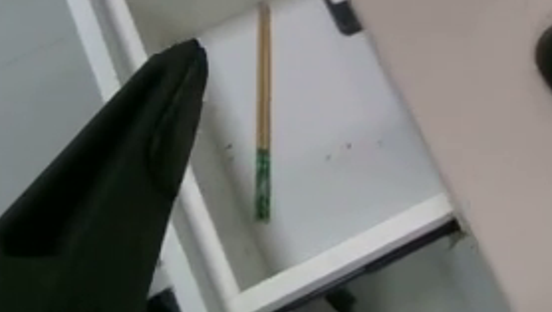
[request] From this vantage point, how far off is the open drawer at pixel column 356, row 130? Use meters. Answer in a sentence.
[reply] Relative to the camera, the open drawer at pixel column 356, row 130 sits at a depth of 0.676 meters.
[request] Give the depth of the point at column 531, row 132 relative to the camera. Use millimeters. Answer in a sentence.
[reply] The range from the camera to the point at column 531, row 132 is 241 millimeters.
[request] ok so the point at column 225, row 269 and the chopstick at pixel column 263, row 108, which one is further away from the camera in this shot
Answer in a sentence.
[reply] Of the point at column 225, row 269 and the chopstick at pixel column 263, row 108, the one with the larger depth is the chopstick at pixel column 263, row 108.
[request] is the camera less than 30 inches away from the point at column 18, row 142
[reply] no
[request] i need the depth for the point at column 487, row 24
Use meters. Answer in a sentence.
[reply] The depth of the point at column 487, row 24 is 0.252 meters.
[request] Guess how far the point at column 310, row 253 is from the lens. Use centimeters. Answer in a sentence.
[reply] Relative to the camera, the point at column 310, row 253 sits at a depth of 66.6 centimeters.
